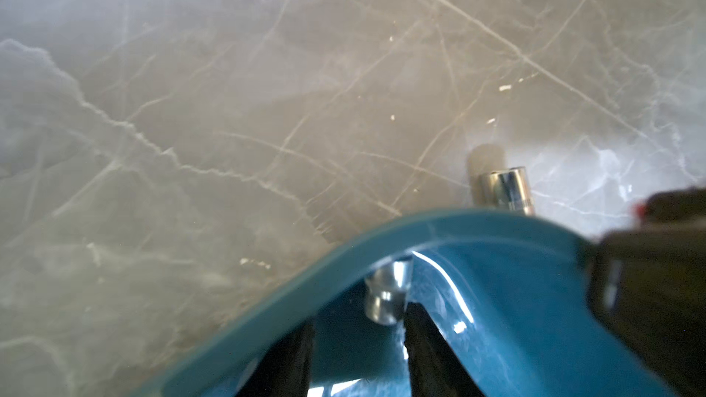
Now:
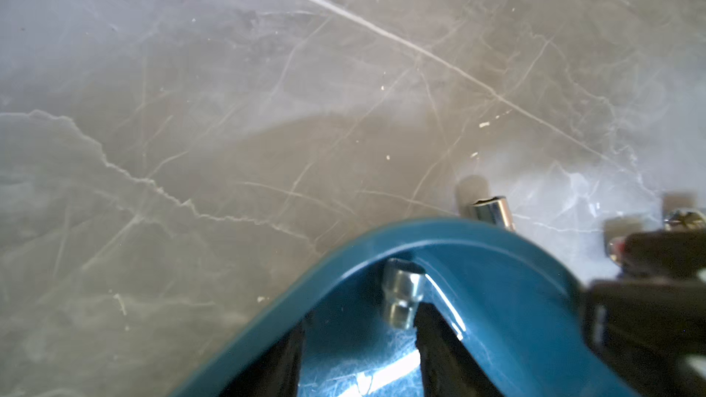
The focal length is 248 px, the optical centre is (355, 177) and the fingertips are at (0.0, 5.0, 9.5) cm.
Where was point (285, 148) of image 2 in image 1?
[278, 99]
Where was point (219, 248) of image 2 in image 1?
[201, 203]
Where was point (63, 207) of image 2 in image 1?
[36, 147]
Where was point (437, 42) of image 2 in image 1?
out of view
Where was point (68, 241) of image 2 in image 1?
[41, 183]
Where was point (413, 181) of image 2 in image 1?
[420, 146]
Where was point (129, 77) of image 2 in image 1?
[109, 10]
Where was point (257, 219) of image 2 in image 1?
[244, 175]
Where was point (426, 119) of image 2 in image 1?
[438, 77]
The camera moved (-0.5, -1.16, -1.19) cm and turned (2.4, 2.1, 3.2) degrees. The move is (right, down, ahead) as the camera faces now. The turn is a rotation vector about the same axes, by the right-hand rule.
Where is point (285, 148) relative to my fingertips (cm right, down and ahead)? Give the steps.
Match in image 1: (278, 99)
Lens distortion: small
With the camera's turn undone = (278, 99) rotated by (-2.4, -2.1, -3.2) degrees = (265, 114)
Disparity in y = 114 − 148 = -34 px
Pixels from centre = 114 − 177 = -63 px
Depth = (focal length × move down − pixels from centre × move ahead) ÷ disparity = (248 × (-1.16) − (-63) × (-1.19)) ÷ (-34) = (-287.68 − 74.97) ÷ (-34) = -362.65 ÷ (-34) = 10.7 cm
Right of the camera = (x − centre x) × depth ÷ focal length = (285 − 355) × 10.7 ÷ 248 = -3.0 cm
Down from the camera = (y − centre y) × depth ÷ focal length = (148 − 177) × 10.7 ÷ 248 = -1.3 cm
Offset = (right, down, depth) − fingertips = (-3.0, -1.3, 10.7) − (0.0, 5.0, 9.5) = (-3.0, -6.3, 1.2) cm
Between the fingers? no
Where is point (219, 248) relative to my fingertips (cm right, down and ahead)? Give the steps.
Match in image 1: (201, 203)
Lens distortion: small
With the camera's turn undone = (201, 203) rotated by (-2.4, -2.1, -3.2) degrees = (189, 223)
Disparity in x = 189 − 219 = -30 px
Pixels from centre = 189 − 355 = -166 px
Depth = (focal length × move right − pixels from centre × move ahead) ÷ disparity = (248 × (-0.5) − (-166) × (-1.19)) ÷ (-30) = (-124 − 197.54) ÷ (-30) = -321.54 ÷ (-30) = 10.7 cm
Right of the camera ≈ -5.9 cm
Down from the camera ≈ 2.9 cm
Offset = (right, down, depth) − fingertips = (-5.9, 2.9, 10.7) − (0.0, 5.0, 9.5) = (-5.9, -2.1, 1.2) cm
Between the fingers? no
